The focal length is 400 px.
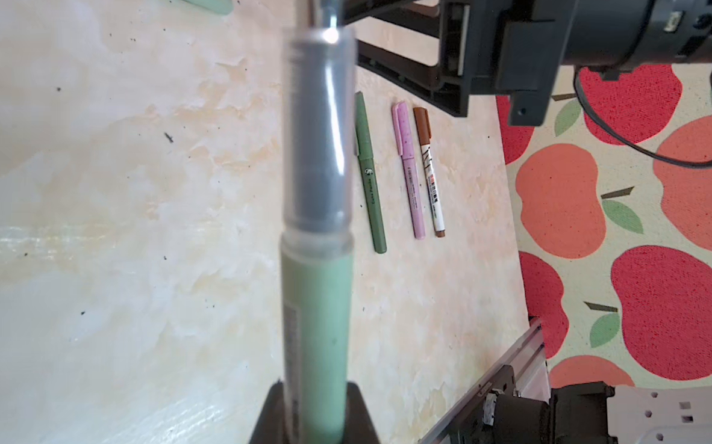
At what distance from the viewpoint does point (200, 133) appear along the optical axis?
23.0 centimetres

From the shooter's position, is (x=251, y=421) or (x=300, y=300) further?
(x=251, y=421)

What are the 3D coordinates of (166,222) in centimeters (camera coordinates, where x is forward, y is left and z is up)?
(21.0, 10.3, 0.0)

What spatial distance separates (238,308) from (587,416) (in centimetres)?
37.5

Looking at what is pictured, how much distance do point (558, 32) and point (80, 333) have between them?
0.743ft

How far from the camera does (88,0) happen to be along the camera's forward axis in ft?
0.59

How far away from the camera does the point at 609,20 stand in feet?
0.53

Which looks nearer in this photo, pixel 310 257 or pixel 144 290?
pixel 310 257

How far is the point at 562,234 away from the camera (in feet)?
2.51

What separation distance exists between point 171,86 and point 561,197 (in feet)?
2.35

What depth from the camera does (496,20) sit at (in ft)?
0.51

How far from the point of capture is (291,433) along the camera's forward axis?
74 millimetres

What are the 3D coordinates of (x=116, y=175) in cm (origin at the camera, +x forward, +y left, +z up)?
(18.9, 12.0, 2.1)

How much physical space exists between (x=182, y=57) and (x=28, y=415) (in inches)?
7.03

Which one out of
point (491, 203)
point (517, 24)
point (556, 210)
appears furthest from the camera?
point (556, 210)

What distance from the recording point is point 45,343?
16.4 cm

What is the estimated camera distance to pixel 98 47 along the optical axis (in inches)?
7.23

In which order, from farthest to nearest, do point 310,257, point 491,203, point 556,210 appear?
point 556,210
point 491,203
point 310,257

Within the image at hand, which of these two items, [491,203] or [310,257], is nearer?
[310,257]

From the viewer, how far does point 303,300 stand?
0.06 metres

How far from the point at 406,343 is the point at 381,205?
12.4 centimetres

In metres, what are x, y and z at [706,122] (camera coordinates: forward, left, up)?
(0.647, -0.513, 0.142)

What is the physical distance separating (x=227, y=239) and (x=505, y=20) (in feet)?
0.59
